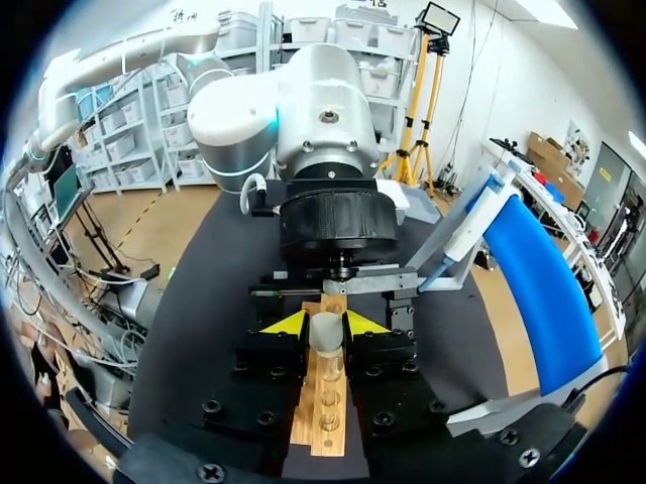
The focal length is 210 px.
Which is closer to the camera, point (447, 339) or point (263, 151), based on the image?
point (263, 151)

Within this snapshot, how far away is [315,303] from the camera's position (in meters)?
0.36

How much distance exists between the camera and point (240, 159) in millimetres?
225

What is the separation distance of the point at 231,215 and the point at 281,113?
0.42 meters

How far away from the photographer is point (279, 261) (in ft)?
1.42

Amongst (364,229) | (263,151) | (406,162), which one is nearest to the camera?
(364,229)

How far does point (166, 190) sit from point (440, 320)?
9.179 ft

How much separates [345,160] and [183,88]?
7.122 ft

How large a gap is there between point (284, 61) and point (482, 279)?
2616 mm

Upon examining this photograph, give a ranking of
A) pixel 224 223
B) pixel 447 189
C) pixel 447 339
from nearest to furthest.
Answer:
pixel 447 339 < pixel 224 223 < pixel 447 189

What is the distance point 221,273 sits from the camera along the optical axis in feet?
1.30

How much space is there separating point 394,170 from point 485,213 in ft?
5.73

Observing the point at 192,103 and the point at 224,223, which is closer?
the point at 192,103

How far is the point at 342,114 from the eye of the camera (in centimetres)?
15.8

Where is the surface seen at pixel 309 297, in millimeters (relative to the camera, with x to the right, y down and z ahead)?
(-33, 113, 374)

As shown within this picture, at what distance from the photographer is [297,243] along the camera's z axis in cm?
10.2

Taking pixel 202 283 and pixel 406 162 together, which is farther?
pixel 406 162

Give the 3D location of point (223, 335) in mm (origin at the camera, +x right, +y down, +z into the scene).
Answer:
(-177, 170, 303)

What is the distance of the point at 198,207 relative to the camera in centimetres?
179.7

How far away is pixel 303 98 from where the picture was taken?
0.17m

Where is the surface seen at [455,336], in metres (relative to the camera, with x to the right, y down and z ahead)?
(0.241, 0.189, 0.314)

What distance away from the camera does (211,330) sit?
0.31 meters

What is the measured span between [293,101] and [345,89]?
5.1cm
